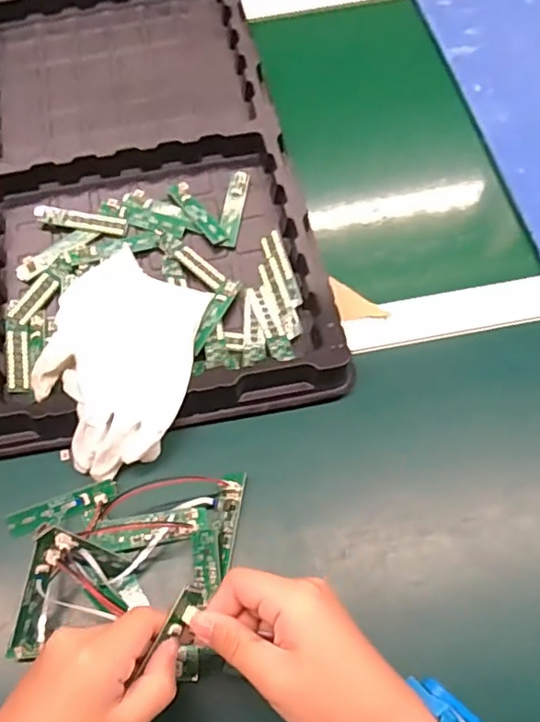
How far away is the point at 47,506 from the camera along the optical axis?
0.402 meters

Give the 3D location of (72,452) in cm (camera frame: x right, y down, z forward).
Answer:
(-15.1, 7.0, 42.1)

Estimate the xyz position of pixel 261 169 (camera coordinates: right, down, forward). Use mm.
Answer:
(-11, -176, 580)

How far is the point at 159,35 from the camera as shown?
68.3 cm

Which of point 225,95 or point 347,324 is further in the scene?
point 225,95

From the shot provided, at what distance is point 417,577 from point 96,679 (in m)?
0.247

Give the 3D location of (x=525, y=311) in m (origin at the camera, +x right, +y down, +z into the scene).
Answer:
(0.213, -0.037, 0.528)

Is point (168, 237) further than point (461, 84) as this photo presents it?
No

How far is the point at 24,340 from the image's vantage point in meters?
0.469

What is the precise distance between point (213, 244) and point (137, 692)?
0.381m

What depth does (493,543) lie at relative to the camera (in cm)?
41.8

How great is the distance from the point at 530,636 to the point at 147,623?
27.4 centimetres

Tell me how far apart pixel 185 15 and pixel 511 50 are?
351 millimetres

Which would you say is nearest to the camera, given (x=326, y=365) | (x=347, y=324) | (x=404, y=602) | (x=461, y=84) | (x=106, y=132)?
(x=404, y=602)

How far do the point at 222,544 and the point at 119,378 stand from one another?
14.4 centimetres

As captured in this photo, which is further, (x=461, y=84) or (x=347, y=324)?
(x=461, y=84)

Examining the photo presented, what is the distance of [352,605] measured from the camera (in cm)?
39.8

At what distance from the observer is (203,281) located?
0.513 metres

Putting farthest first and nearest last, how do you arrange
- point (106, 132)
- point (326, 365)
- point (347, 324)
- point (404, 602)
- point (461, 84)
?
point (461, 84) → point (106, 132) → point (347, 324) → point (326, 365) → point (404, 602)

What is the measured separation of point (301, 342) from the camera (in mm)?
480

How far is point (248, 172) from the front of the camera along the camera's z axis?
1.890 ft

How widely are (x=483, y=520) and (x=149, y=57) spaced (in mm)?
571

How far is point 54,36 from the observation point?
0.672 meters
